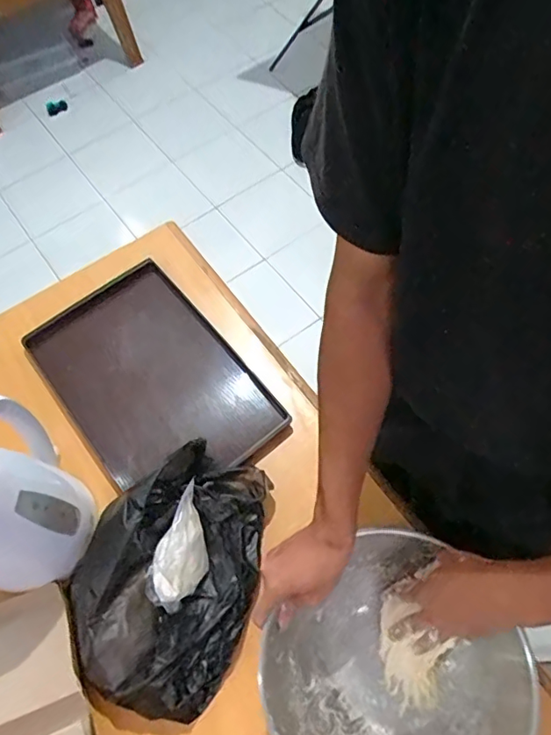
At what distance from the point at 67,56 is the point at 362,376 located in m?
2.444

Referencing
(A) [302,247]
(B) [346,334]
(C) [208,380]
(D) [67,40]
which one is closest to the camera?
(B) [346,334]

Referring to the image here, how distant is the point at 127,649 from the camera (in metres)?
0.567

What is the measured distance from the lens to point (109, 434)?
718 mm

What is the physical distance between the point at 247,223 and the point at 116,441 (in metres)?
1.227

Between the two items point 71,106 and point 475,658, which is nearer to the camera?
point 475,658

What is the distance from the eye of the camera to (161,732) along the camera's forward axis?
0.568m

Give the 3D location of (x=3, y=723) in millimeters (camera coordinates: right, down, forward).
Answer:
(-281, 367, 539)

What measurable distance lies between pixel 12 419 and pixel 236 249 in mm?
1316

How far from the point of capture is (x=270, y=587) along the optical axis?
0.530 m

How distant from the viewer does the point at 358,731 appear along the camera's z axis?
1.832ft

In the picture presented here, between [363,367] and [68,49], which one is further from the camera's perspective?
[68,49]

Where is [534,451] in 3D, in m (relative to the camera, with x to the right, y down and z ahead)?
(0.282, 0.091, 0.569)

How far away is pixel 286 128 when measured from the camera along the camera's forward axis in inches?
78.53

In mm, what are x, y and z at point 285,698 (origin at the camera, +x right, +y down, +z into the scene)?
(10, 342, 540)

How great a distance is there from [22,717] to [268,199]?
162.7 centimetres

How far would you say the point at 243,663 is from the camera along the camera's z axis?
1.952 ft

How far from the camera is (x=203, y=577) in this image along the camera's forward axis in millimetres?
634

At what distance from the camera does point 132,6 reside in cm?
226.0

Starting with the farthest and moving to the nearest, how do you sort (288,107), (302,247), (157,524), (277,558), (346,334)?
(288,107) > (302,247) > (157,524) > (277,558) > (346,334)

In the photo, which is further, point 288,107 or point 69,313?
point 288,107

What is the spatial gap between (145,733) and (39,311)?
0.603 m

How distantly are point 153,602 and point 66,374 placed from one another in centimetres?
34.2
